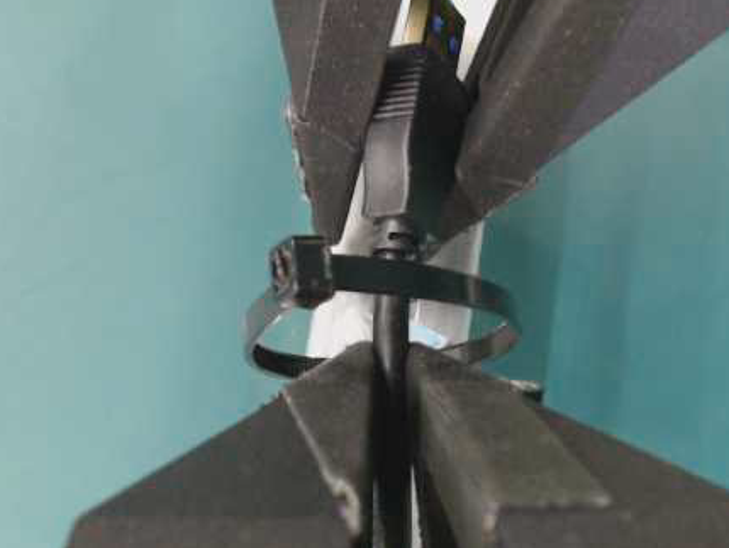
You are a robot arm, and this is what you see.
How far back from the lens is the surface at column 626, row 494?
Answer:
8.8 cm.
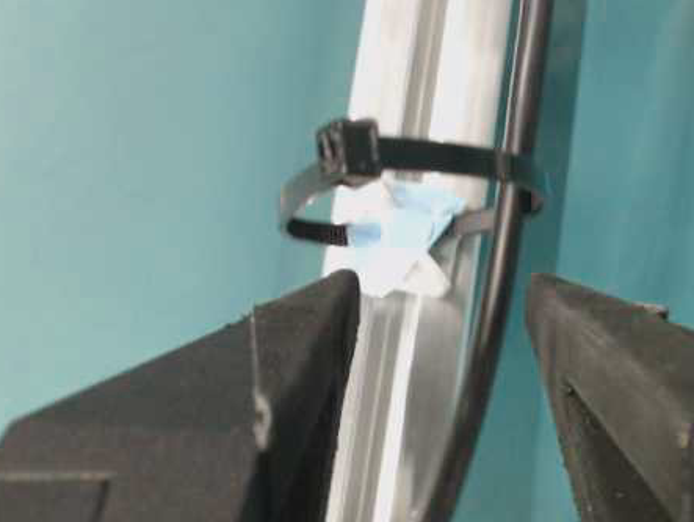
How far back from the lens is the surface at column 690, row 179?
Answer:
23.0 cm.
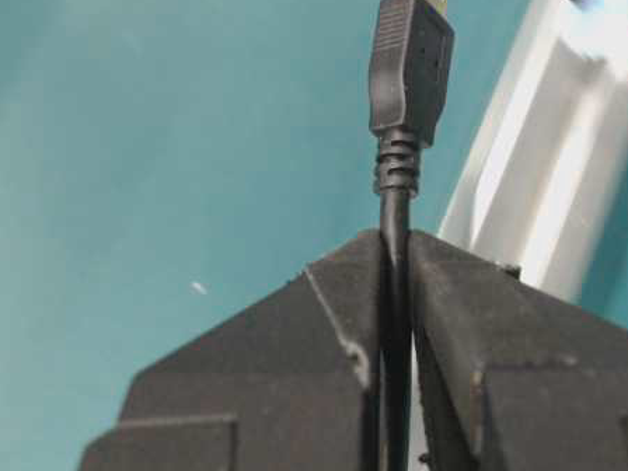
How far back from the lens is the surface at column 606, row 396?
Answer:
7.5 cm.
